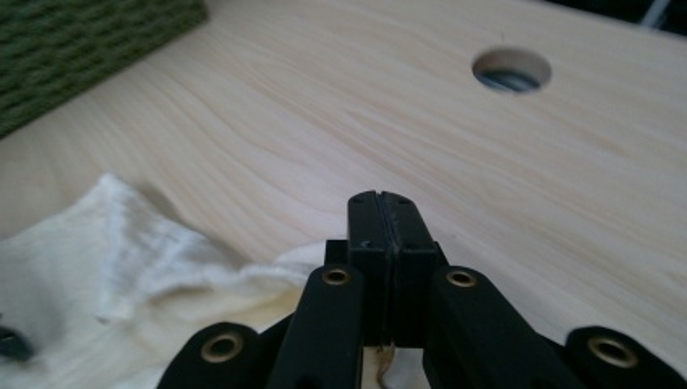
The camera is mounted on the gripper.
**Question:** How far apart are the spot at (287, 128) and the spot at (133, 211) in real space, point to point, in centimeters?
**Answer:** approx. 10.0 cm

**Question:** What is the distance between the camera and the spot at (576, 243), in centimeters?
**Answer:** approx. 16.1 cm

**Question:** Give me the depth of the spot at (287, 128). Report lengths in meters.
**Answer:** approx. 0.226 m

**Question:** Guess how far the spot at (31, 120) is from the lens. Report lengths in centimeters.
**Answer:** approx. 26.5 cm

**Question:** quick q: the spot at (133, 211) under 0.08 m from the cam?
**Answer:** nope

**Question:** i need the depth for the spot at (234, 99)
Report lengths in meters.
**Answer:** approx. 0.250 m

